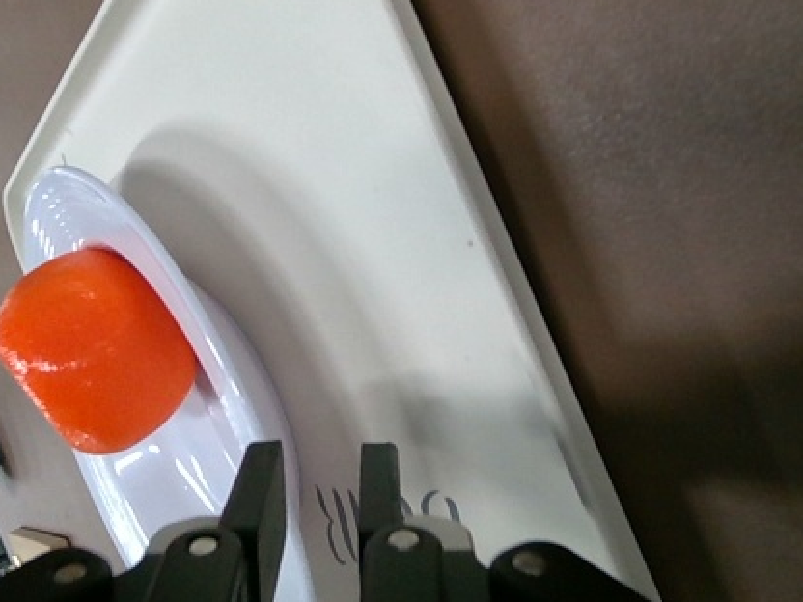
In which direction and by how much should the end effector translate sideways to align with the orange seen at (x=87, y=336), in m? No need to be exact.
Close to 0.08 m to the left.
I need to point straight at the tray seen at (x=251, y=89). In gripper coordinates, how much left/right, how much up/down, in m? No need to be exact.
It's 0.02 m to the left and 0.09 m up in the gripper's frame.
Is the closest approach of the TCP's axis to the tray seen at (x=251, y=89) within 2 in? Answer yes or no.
no
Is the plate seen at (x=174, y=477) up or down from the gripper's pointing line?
Shift down.
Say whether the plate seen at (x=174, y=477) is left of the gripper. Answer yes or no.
yes
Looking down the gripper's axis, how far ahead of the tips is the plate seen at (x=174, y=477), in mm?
Roughly 164 mm.
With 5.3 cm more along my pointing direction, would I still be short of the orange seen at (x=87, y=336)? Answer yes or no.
yes
